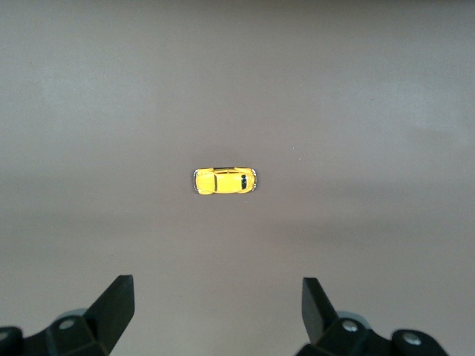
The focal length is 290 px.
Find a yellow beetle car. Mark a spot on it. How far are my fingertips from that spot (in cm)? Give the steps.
Where the fingertips would meet: at (220, 283), depth ≈ 16.4 cm
Yellow beetle car: at (228, 179), depth ≈ 49.7 cm
Ahead = object depth − fingertip depth = 49.7 − 16.4 = 33.3 cm
Right of the fingertips ≈ -0.8 cm
Down from the fingertips ≈ -5.9 cm
Straight-line distance = √(ahead² + right² + down²) = √(33.3² + (-0.8)² + (-5.9)²) = 33.8 cm
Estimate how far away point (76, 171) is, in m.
0.522
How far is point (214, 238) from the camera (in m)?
0.553
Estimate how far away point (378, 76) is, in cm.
50.6
